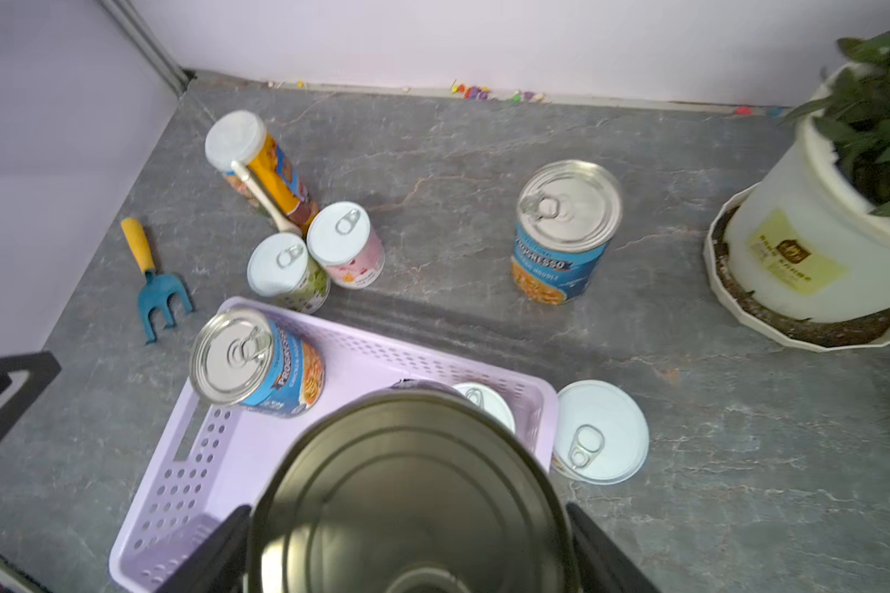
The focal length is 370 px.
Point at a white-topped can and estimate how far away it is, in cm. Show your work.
Location: (346, 247)
Edge pixels: (316, 259), (375, 233)
Apparent size = sqrt((375 - 316)**2 + (259 - 233)**2) = 64 px
Real size ~ 7.0 cm
Depth = focal length * real size / apparent size = 370 * 7.0 / 64 = 40.5 cm
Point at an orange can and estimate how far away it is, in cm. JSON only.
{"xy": [240, 140], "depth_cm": 37.3}
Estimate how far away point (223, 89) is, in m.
0.638
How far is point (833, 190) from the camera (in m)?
0.234
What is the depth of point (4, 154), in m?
0.496
